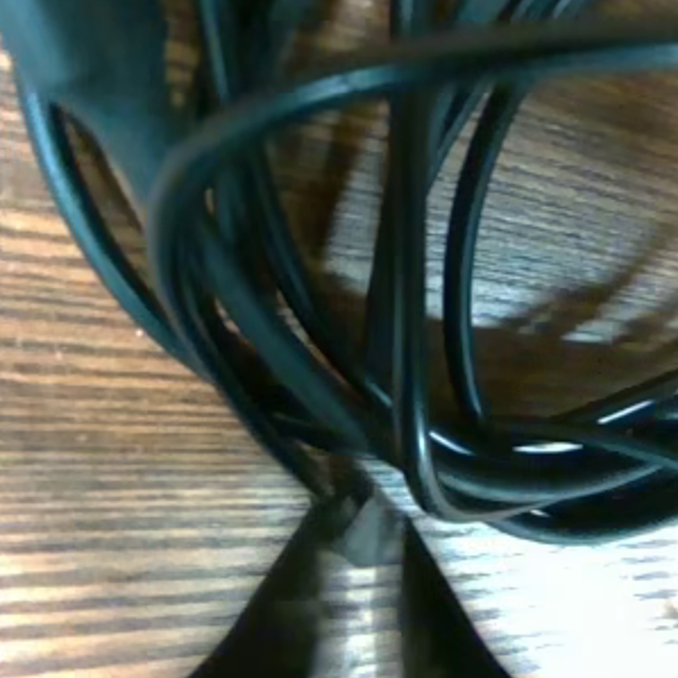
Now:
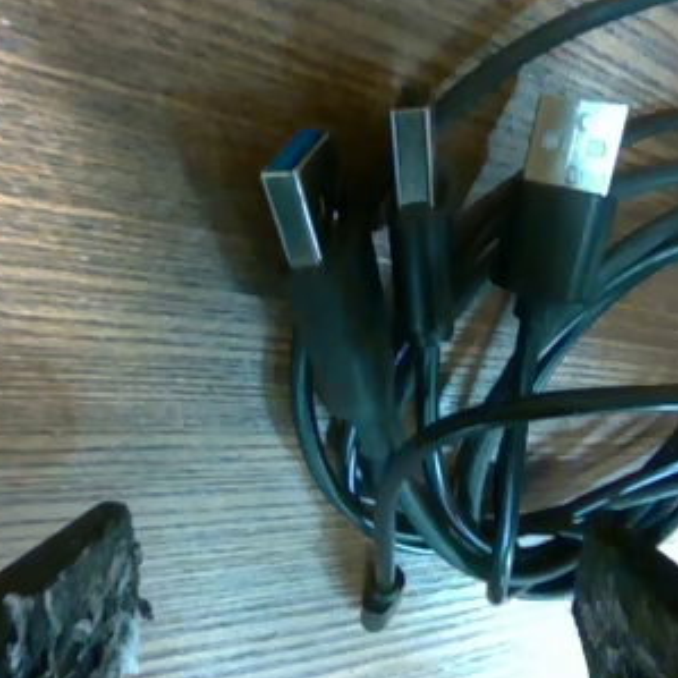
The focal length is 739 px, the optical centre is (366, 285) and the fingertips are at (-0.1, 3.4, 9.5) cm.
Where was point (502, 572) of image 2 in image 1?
[415, 450]
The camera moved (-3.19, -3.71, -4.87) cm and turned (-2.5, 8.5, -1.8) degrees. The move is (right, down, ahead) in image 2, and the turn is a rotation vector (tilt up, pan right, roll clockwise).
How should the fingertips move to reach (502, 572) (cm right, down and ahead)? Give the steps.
Same point in image 1: (415, 450)
Lens distortion: small
With the camera's turn undone = (415, 450) rotated by (2.5, -8.5, 1.8) degrees = (301, 416)
Shift in x = 301 - 502 = -201 px
Pixels from centre = 301 - 366 = -65 px
Depth = (focal length * move right - pixels from centre * move ahead) / shift = (739 * (-3.19) - (-65) * (-4.87)) / (-201) = (-2357.41 - 316.55) / (-201) = -2673.96 / (-201) = 13.3 cm
Right of the camera = (x - centre x) * depth / focal length = (502 - 366) * 13.3 / 739 = 2.4 cm
Down from the camera = (y - centre y) * depth / focal length = (572 - 285) * 13.3 / 739 = 5.2 cm
From the fingertips = (right, down, depth) - fingertips = (2.4, 5.2, 13.3) - (-0.1, 3.4, 9.5) = (2.5, 1.8, 3.8) cm
If I closed now, would that point be between the fingertips? no
